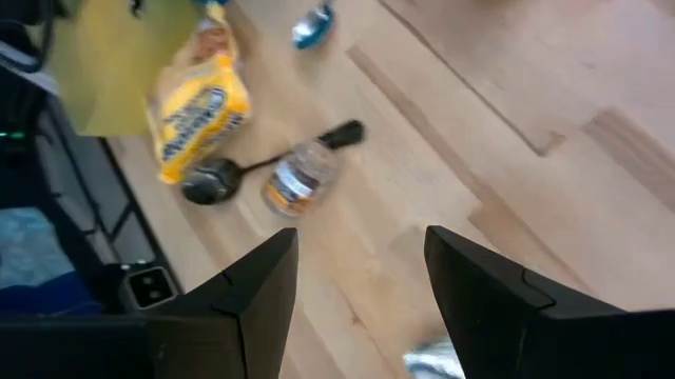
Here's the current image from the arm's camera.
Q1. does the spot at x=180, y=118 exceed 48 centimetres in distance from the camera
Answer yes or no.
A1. no

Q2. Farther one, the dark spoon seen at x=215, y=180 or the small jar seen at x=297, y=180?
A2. The dark spoon is deeper.

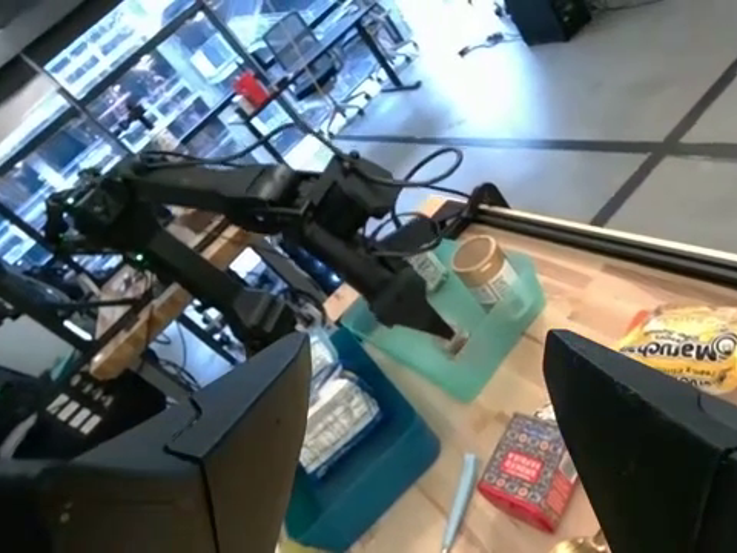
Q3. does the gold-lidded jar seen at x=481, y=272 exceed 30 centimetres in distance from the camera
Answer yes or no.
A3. yes

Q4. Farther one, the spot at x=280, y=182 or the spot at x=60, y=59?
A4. The spot at x=60, y=59 is deeper.

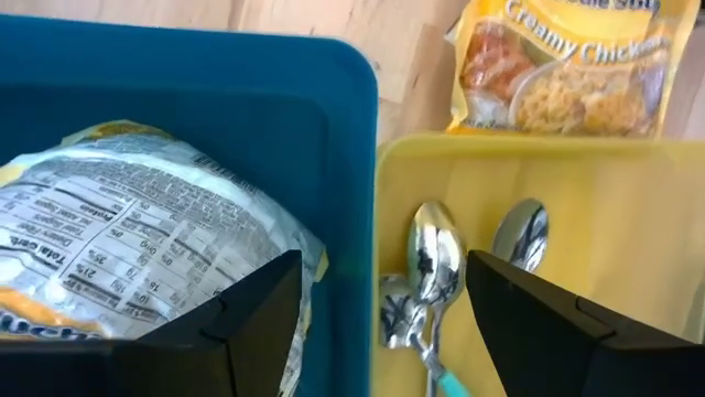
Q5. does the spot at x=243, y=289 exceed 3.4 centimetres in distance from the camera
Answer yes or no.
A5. yes

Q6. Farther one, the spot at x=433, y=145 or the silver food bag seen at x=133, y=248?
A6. The spot at x=433, y=145 is deeper.

